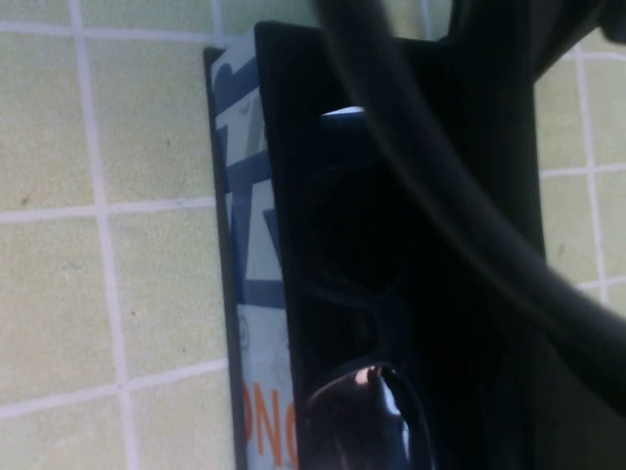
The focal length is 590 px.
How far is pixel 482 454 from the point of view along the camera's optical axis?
0.17 metres

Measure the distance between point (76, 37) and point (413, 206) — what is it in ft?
0.34

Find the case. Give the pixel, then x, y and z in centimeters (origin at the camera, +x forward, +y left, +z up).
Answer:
(249, 295), at (16.7, 1.7, -1.3)

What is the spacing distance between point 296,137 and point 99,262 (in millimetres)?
64

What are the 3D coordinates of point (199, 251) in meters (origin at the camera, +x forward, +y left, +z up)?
(0.176, 0.033, -0.001)

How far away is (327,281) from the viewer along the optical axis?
162mm

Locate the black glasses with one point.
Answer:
[351, 295]

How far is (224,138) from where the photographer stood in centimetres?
17.4

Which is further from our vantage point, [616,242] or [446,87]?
[616,242]

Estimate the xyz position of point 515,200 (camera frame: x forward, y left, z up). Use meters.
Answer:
(0.153, -0.052, 0.012)

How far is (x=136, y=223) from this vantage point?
0.17 metres

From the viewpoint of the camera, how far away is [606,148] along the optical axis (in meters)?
0.24

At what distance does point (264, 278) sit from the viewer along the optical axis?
156 millimetres

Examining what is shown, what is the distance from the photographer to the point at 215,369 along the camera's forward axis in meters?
0.18

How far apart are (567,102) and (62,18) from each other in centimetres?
18.2

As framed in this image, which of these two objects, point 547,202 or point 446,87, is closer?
point 446,87

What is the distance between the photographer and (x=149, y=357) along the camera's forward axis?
0.17 m
